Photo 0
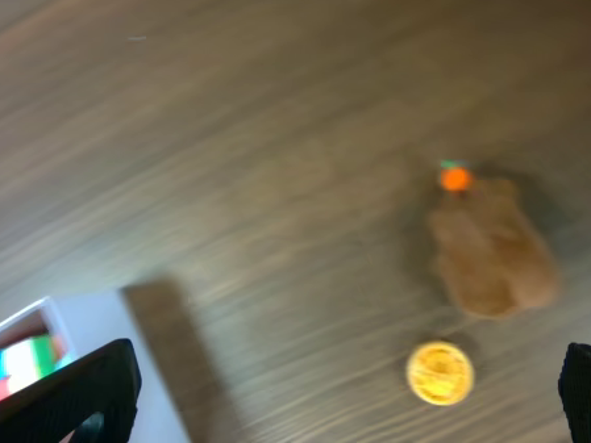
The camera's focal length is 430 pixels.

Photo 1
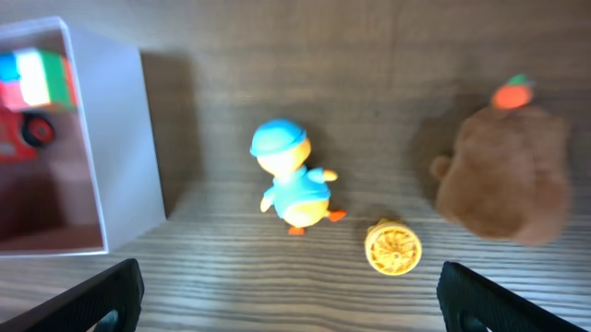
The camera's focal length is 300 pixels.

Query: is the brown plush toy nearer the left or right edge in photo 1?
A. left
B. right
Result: B
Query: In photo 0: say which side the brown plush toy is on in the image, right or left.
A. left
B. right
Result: B
